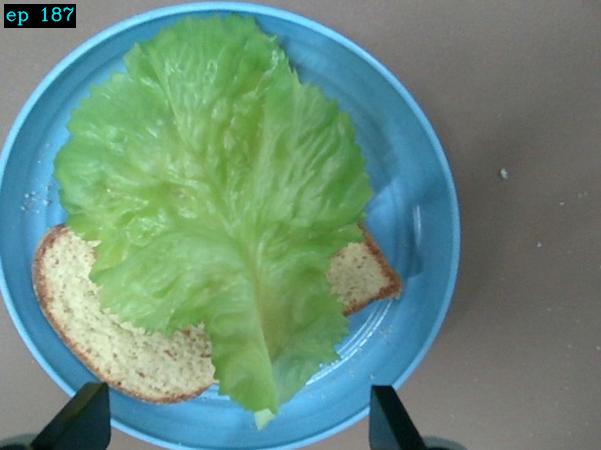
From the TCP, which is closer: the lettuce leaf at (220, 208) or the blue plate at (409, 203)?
the lettuce leaf
